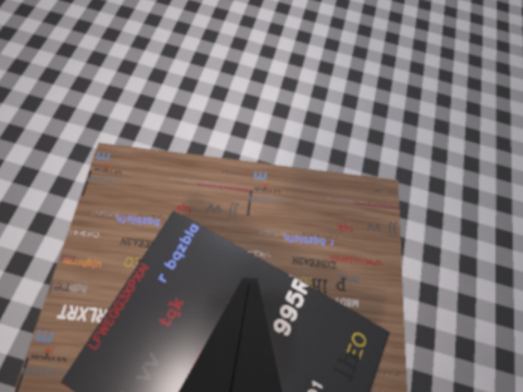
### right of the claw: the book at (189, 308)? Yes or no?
No

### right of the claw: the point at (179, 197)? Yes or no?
No

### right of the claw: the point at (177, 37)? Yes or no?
No

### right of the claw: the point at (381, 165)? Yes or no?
Yes

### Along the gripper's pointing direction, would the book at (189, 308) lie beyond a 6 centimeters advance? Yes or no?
No

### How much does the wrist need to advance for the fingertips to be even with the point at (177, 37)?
About 0.195 meters

